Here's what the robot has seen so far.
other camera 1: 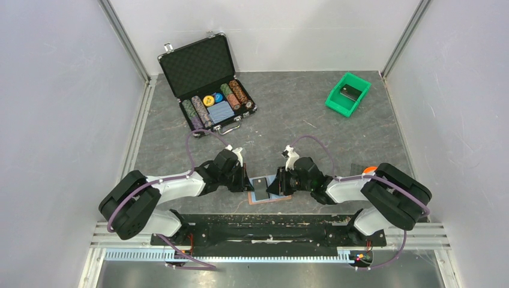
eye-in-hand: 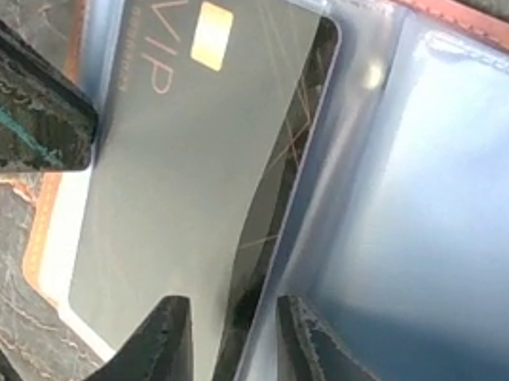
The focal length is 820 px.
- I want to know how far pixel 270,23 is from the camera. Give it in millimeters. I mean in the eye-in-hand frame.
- approx. 144 mm
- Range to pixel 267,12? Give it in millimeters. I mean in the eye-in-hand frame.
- approx. 145 mm
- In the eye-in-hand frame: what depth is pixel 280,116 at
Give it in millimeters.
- approx. 144 mm
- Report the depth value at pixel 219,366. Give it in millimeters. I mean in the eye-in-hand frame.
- approx. 161 mm
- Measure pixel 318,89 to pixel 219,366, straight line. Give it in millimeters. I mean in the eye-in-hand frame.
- approx. 59 mm
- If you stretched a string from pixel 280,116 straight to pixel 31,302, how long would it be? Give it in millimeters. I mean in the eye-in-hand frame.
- approx. 108 mm
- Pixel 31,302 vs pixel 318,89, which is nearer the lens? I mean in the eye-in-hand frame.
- pixel 318,89
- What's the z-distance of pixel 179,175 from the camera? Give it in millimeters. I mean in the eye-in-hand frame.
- approx. 163 mm
